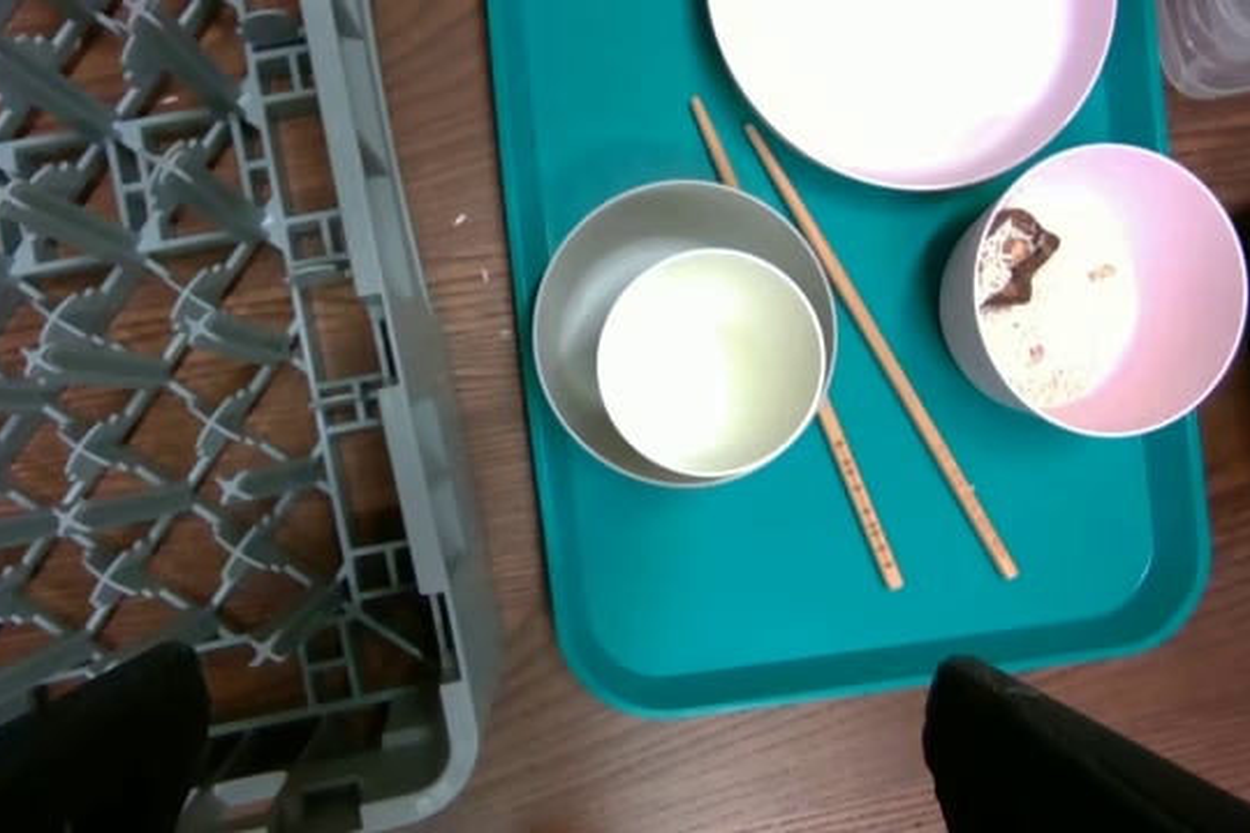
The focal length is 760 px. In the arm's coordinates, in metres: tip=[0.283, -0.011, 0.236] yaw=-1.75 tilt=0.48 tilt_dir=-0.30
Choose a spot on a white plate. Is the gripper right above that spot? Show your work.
White plate: at (920, 91)
Spot straight below the gripper: (531, 505)
Gap right in the image ≈ 0.175 m
Gap up in the image ≈ 0.191 m
Image right, in the arm's axes = (cos(yaw), sin(yaw)) = (cos(-1.75), sin(-1.75)) = (-0.178, -0.984)
Image up, in the arm's axes = (-sin(yaw), cos(yaw)) = (0.984, -0.178)
Move = gap right × image right + gap up × image up = 0.175 × (-0.178, -0.984) + 0.191 × (0.984, -0.178) = (0.157, -0.206) m
New position = tip + move = (0.283, -0.011) + (0.157, -0.206) = (0.440, -0.217) m
Distance to move = √(0.157² + (-0.206)²) = 0.259 m
Lined up (within 0.02 m)? 0.259 ≥ 0.02, so no
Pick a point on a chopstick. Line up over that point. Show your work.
Chopstick: at (836, 440)
Spot straight below the gripper: (531, 505)
Gap right in the image ≈ 0.137 m
Gap up in the image ≈ 0.031 m
Image right, in the arm's axes = (cos(yaw), sin(yaw)) = (cos(-1.75), sin(-1.75)) = (-0.178, -0.984)
Image up, in the arm's axes = (-sin(yaw), cos(yaw)) = (0.984, -0.178)
Move = gap right × image right + gap up × image up = 0.137 × (-0.178, -0.984) + 0.031 × (0.984, -0.178) = (0.006, -0.140) m
New position = tip + move = (0.283, -0.011) + (0.006, -0.140) = (0.289, -0.151) m
Distance to move = √(0.006² + (-0.140)²) = 0.140 m
Already lined up (within 0.02 m)? 0.140 ≥ 0.02, so no
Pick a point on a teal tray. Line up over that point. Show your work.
Teal tray: at (723, 609)
Spot straight below the gripper: (531, 505)
Gap right in the image ≈ 0.088 m
Gap up in the image ≈ -0.047 m
Image right, in the arm's axes = (cos(yaw), sin(yaw)) = (cos(-1.75), sin(-1.75)) = (-0.178, -0.984)
Image up, in the arm's axes = (-sin(yaw), cos(yaw)) = (0.984, -0.178)
Move = gap right × image right + gap up × image up = 0.088 × (-0.178, -0.984) + (-0.047) × (0.984, -0.178) = (-0.062, -0.078) m
New position = tip + move = (0.283, -0.011) + (-0.062, -0.078) = (0.221, -0.089) m
Distance to move = √((-0.062)² + (-0.078)²) = 0.100 m
Already lined up (within 0.02 m)? 0.100 ≥ 0.02, so no
